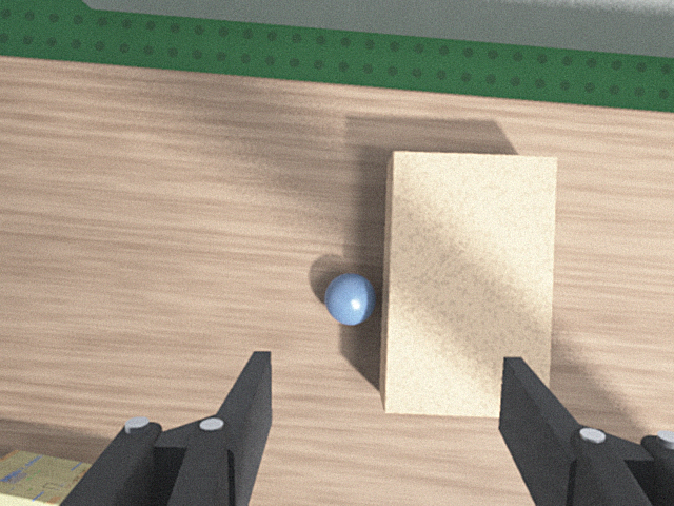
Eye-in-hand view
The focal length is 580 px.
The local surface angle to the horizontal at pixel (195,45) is 0 deg.
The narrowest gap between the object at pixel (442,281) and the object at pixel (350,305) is 0.007m.
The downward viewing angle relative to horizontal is 89 deg.
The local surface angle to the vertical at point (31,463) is 0 deg.
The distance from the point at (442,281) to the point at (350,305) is 0.071m.
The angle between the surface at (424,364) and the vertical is 90 deg.
